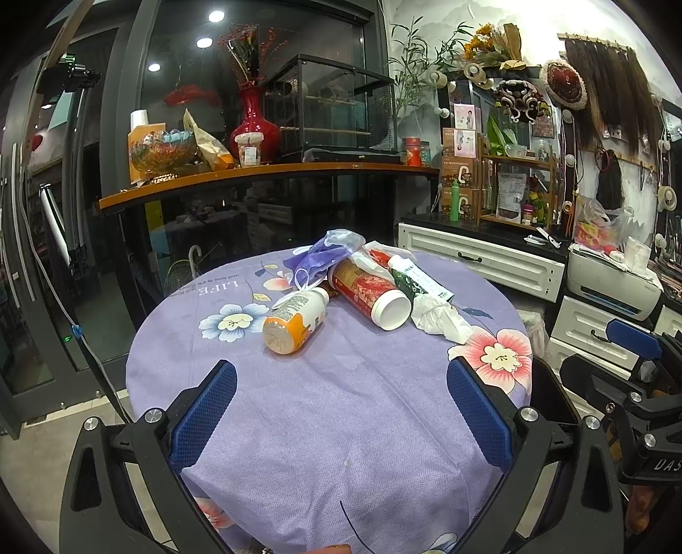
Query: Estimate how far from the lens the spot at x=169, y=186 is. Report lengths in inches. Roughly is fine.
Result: 23 in.
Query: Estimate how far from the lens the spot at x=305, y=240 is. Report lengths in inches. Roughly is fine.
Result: 77 in.
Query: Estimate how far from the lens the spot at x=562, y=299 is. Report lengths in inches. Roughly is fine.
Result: 27 in.
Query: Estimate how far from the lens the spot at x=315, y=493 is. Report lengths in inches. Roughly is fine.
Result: 7 in.
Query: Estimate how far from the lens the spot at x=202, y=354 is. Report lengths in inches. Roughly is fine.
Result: 14 in.
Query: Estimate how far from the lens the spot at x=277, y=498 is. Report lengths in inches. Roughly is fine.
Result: 6 in.
